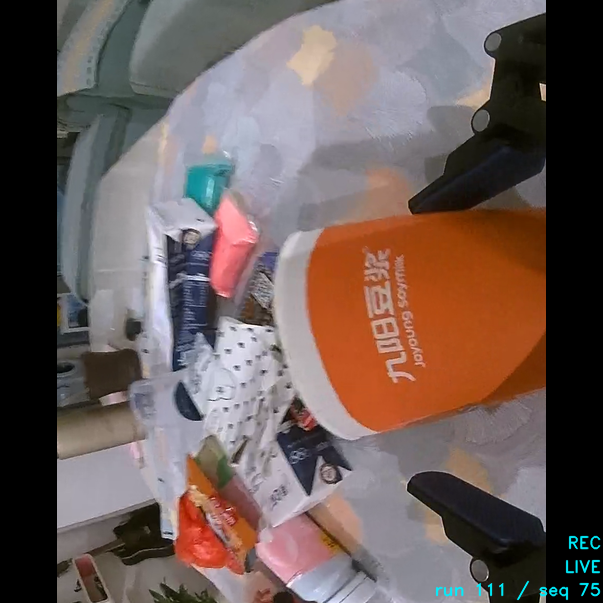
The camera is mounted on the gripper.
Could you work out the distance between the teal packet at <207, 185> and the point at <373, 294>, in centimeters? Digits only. 19.1
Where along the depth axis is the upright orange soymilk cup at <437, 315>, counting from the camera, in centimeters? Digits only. 7.6
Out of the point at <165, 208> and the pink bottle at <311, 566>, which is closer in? pink bottle at <311, 566>
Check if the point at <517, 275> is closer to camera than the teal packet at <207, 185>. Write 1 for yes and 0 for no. 1
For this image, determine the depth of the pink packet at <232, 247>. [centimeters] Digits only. 20.6
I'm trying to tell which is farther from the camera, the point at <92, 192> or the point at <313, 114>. point at <92, 192>
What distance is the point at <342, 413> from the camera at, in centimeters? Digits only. 9.5
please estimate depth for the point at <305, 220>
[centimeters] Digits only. 18.5
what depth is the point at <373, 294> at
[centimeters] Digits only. 8.5
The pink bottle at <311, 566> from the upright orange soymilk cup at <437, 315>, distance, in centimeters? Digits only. 17.2
